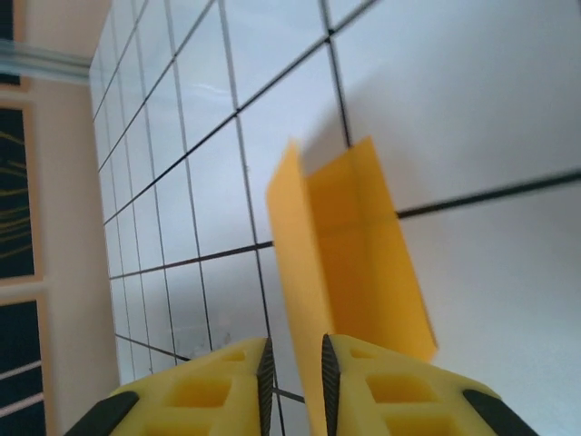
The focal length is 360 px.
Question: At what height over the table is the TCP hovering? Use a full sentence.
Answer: The tool tip's height over the table is 8.1 centimetres.

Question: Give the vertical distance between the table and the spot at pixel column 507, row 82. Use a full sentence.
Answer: Relative to the table, the height of the spot at pixel column 507, row 82 is 0.0 centimetres.

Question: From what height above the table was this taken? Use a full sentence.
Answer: The lens's height over the table is 13.8 centimetres.

